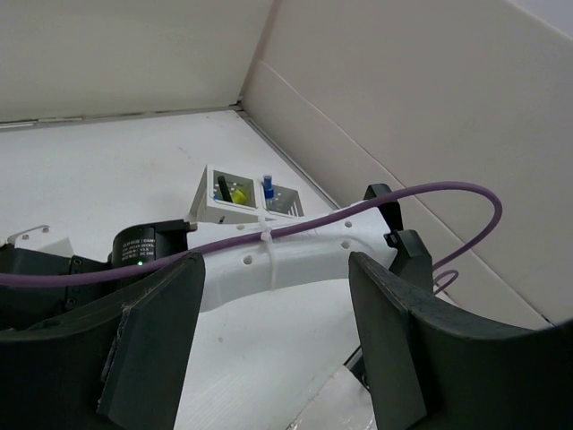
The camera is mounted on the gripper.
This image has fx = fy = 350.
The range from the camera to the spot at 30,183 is 57.9 centimeters.
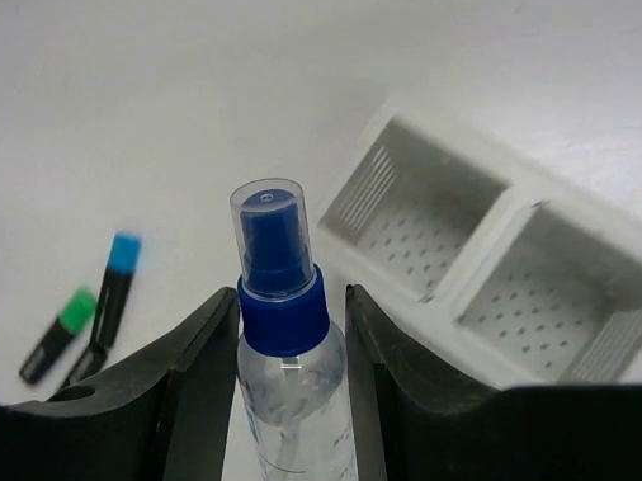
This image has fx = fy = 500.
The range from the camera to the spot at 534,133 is 38.4 centimeters.
